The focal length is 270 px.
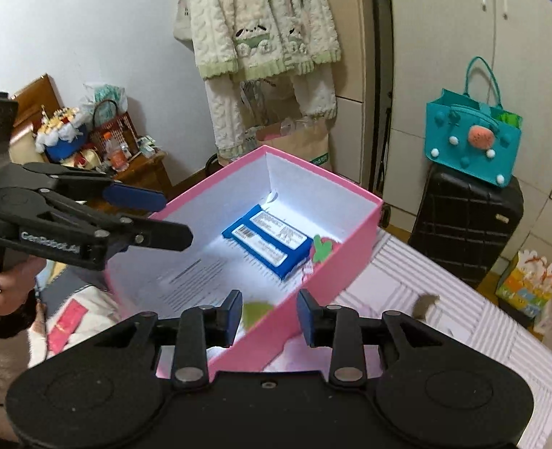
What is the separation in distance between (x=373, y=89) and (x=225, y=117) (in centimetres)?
65.9

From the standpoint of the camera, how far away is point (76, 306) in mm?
613

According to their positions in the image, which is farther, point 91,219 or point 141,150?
point 141,150

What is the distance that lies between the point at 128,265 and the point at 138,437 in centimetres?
32.7

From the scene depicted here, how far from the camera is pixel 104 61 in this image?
0.902 meters

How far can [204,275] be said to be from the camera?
0.374 meters

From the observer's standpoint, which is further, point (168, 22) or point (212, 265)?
point (168, 22)

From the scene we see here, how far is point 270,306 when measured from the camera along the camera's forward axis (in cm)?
29.8

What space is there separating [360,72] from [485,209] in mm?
721

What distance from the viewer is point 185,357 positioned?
6.1 centimetres

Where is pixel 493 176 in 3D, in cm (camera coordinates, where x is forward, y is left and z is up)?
(59.1, -63.7, 15.0)

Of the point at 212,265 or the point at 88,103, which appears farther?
the point at 88,103

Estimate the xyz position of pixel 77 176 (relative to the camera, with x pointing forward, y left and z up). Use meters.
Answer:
(0.176, 0.161, 0.041)

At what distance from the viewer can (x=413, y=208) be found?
108.2cm

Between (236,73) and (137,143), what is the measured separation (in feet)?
1.775

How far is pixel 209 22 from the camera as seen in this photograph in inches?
24.72

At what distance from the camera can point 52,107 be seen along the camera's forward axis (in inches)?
31.38

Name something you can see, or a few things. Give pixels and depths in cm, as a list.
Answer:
- striped white bedcover [465, 310]: 28.3 cm
- packet [269, 246]: 37.8 cm
